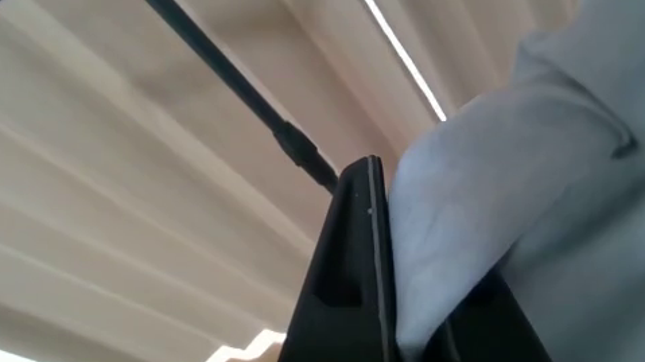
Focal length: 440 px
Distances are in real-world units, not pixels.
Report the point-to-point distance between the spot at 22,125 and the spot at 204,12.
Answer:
I get 372 mm.
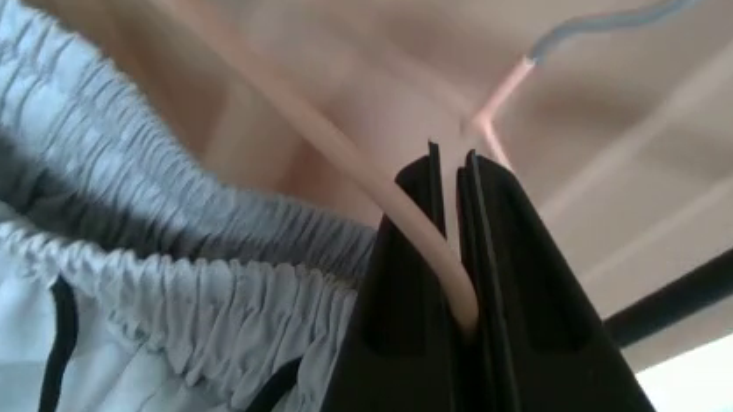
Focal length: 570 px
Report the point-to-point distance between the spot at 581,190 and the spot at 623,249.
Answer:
I get 195 mm.
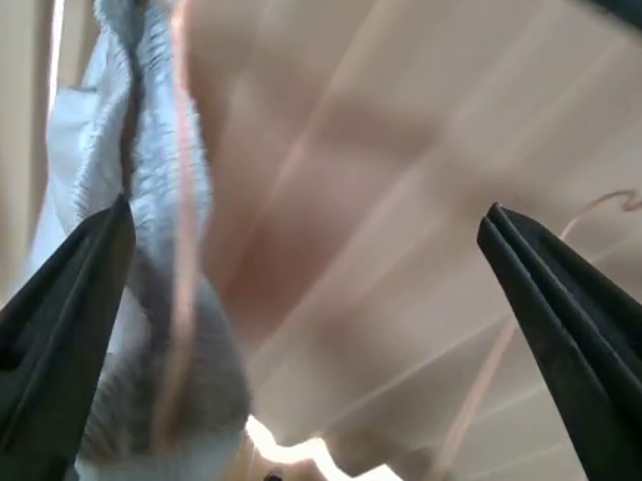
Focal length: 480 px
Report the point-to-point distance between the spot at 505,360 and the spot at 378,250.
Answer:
I get 315 mm.
